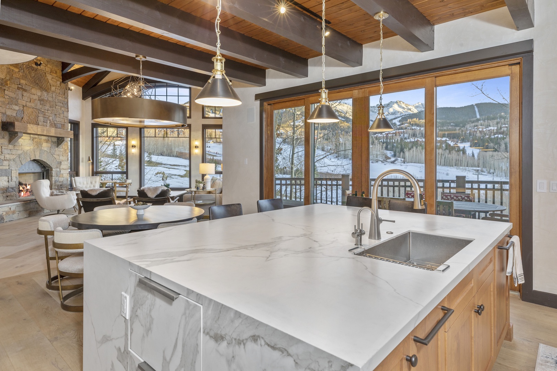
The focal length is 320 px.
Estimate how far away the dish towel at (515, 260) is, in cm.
207.6
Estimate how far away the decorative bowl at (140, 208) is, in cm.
358.6
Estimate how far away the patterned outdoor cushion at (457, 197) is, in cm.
348.4
